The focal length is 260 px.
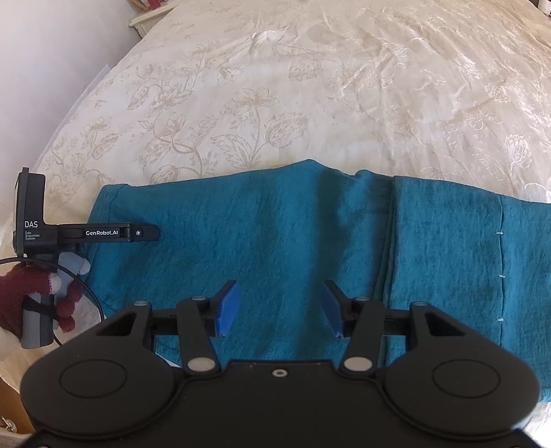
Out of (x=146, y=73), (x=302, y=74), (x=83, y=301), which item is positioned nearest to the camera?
(x=83, y=301)

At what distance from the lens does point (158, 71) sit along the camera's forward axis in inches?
18.43

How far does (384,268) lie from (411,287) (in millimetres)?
30

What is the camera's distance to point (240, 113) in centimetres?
35.0

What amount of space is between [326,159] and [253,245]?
0.426 feet

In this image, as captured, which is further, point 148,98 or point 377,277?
point 148,98

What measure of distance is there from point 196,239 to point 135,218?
0.294ft

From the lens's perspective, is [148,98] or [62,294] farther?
[148,98]

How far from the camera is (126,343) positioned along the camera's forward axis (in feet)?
0.20

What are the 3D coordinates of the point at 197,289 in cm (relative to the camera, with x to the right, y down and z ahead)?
(-8.0, 6.6, 25.7)

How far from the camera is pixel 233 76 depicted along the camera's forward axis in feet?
1.29

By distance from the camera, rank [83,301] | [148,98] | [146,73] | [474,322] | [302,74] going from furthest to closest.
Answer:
[146,73] > [148,98] > [302,74] > [83,301] > [474,322]

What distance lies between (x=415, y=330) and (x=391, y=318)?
0.61 inches

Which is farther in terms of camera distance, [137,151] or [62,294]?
[137,151]

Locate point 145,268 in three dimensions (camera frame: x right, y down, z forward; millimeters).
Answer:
(-150, 51, 279)

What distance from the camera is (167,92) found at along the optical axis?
0.42m

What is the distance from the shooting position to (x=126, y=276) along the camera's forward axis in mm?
280

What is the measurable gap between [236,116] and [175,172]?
0.11 meters

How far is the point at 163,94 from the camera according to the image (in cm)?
42.5

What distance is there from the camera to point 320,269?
0.24 meters

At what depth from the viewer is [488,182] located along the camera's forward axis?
23.7cm

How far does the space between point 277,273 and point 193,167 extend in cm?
18.3

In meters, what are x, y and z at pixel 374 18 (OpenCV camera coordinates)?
(0.217, -0.461, 0.432)
